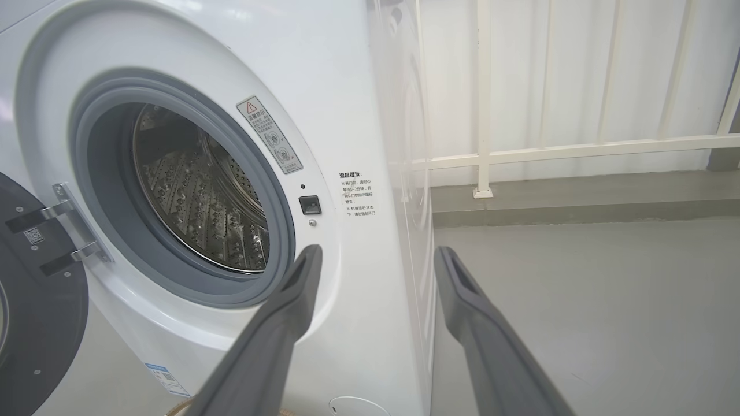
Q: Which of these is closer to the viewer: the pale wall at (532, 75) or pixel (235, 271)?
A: Pixel (235, 271).
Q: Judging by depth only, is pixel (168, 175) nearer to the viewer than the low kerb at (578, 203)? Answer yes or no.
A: Yes.
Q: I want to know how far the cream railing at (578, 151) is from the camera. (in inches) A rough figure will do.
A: 37 in.
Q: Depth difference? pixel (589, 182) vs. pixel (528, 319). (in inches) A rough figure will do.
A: 16 in.
